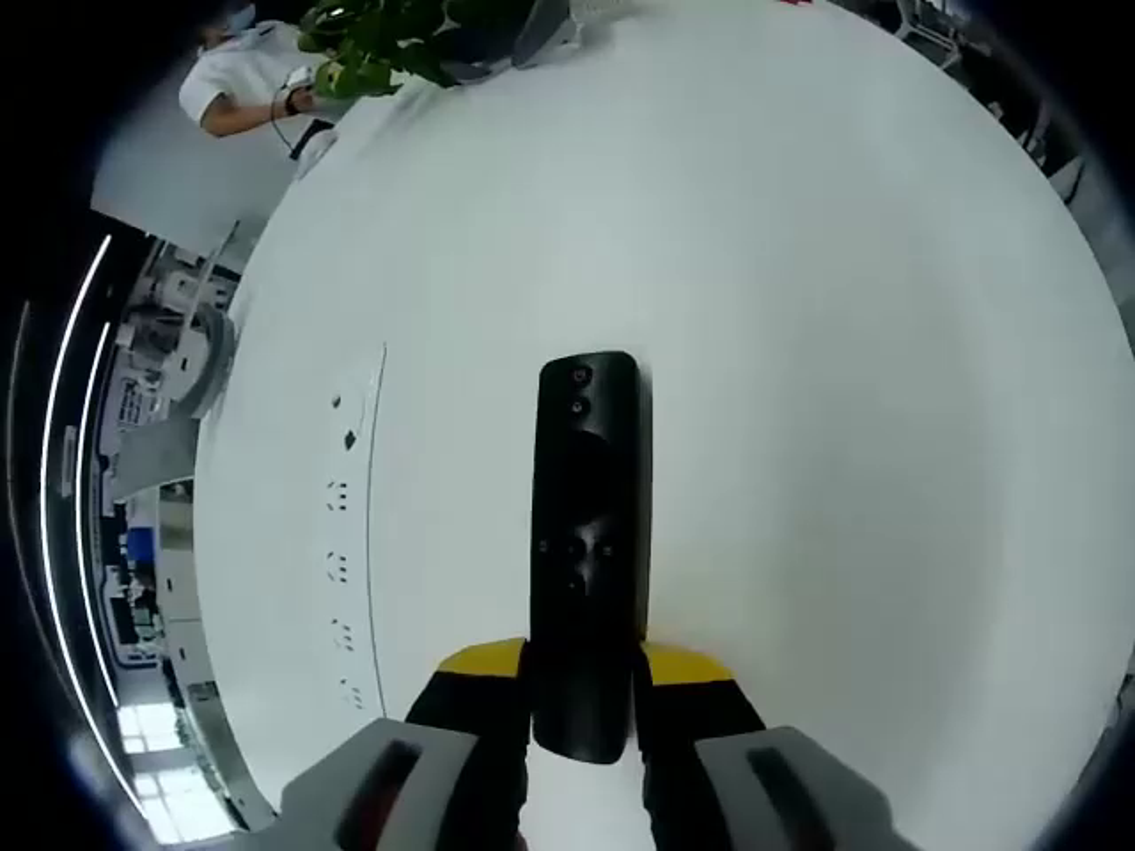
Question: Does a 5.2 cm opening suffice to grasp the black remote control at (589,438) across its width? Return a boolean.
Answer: true

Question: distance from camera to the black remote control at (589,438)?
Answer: approx. 121 mm

